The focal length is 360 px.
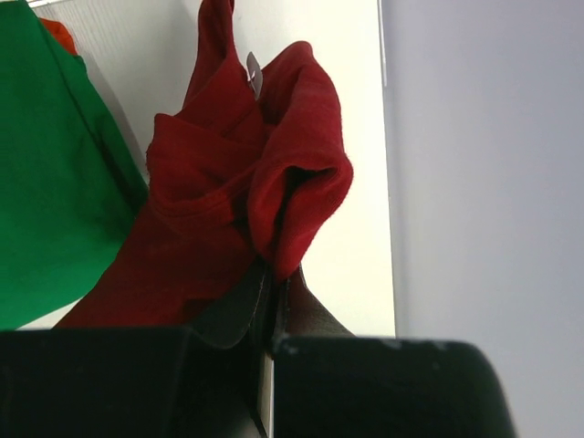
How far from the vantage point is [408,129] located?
20.31 inches

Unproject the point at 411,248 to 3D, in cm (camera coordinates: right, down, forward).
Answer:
(21.9, 4.6, 64.4)

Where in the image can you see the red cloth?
(246, 192)

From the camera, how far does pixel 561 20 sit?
30.8cm

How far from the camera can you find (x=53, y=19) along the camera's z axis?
0.273m

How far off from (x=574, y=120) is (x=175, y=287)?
1.269 feet

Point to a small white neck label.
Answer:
[255,73]

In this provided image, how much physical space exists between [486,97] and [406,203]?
230 mm

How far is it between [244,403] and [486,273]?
21.62 inches

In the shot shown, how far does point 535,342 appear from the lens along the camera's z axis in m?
0.506

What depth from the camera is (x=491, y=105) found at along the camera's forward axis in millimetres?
396

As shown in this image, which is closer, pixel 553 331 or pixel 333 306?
pixel 553 331

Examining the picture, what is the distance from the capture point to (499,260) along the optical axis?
0.490 meters

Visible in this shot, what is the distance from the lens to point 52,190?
0.855 feet

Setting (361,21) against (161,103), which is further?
(361,21)

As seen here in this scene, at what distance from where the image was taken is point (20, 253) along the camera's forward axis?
255mm

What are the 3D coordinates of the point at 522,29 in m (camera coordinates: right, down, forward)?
(0.220, -0.183, 0.336)

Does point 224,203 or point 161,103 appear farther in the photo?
point 161,103

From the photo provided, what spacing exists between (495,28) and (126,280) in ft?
1.327
